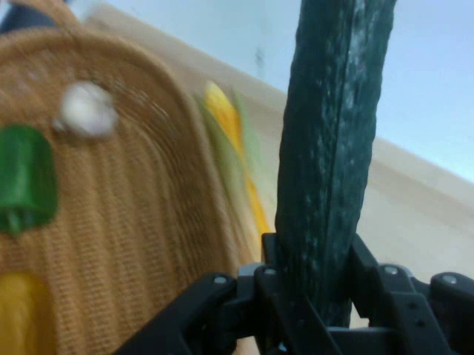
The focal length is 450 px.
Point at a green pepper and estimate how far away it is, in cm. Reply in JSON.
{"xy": [28, 186], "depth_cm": 33.8}
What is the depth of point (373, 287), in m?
0.133
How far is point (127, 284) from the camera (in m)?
0.373
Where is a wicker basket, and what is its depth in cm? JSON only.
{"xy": [138, 228], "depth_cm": 38.5}
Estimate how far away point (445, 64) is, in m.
0.403
